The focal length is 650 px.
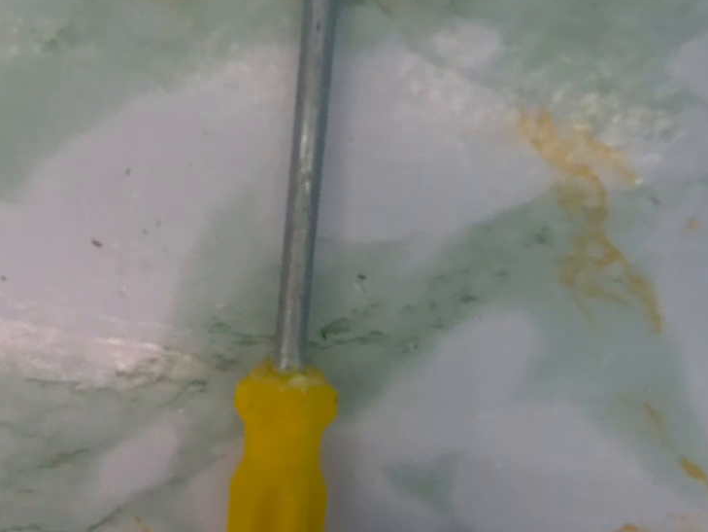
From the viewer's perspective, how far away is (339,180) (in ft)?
0.355

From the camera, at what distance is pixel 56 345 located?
0.111 m

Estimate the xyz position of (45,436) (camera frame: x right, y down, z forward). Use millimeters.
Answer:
(-58, 30, 115)

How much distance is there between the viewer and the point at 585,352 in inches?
4.55

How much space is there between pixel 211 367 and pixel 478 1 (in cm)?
7.0

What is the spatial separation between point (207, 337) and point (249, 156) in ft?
0.100

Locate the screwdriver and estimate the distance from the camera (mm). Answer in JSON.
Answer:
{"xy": [273, 528], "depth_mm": 106}

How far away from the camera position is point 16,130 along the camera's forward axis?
4.09 inches

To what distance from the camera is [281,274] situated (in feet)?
0.358

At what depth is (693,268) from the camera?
11.4 cm

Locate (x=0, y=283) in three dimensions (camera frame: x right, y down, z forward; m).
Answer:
(-0.062, 0.003, 0.109)

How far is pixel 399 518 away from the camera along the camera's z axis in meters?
0.121

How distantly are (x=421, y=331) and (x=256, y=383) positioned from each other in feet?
0.097

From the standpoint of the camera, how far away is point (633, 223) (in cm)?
11.2

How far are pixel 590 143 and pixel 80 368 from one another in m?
0.093
